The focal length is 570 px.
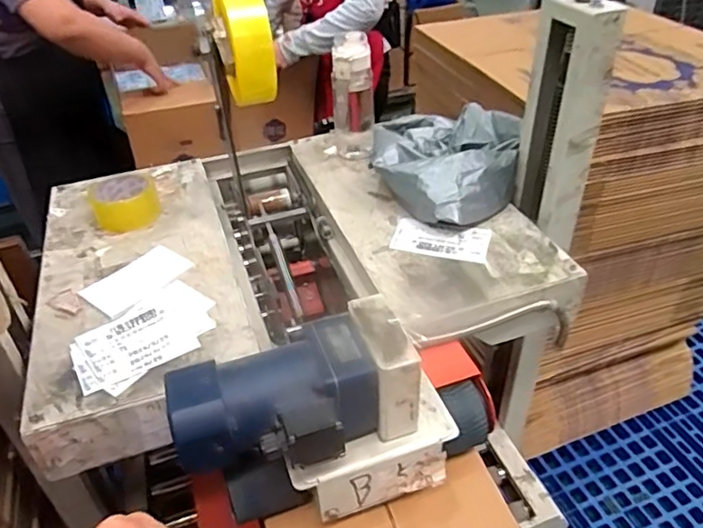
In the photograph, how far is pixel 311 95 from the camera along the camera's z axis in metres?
1.637

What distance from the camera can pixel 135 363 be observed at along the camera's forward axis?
2.126ft

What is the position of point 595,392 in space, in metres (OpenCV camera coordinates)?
(0.589, 0.311, 1.386)

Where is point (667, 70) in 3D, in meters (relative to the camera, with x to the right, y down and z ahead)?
(0.595, -0.365, 1.083)

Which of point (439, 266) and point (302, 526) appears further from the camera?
point (439, 266)

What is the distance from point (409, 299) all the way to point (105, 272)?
16.29 inches

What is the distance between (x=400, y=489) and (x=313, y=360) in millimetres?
183

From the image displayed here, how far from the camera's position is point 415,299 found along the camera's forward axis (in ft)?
2.321

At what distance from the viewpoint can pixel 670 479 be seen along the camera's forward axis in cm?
134.7

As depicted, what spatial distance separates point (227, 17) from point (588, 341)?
1007mm

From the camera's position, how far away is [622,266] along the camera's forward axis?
1.173 meters

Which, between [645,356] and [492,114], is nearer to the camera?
[492,114]

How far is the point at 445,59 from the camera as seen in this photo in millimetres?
1294

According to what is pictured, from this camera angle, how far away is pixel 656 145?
1.022 meters

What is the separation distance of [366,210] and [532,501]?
56.4cm

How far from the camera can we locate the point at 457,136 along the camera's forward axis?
3.039 ft

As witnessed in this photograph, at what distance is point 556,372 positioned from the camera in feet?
4.286

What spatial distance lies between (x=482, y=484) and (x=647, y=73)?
845mm

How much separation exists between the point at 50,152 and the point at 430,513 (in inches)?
56.56

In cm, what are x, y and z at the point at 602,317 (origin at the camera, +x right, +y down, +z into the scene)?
(54.7, 11.7, 125.3)

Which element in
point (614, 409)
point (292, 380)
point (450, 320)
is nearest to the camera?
point (292, 380)

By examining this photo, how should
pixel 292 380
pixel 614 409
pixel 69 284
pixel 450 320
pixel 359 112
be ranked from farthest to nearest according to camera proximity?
pixel 614 409
pixel 359 112
pixel 69 284
pixel 450 320
pixel 292 380
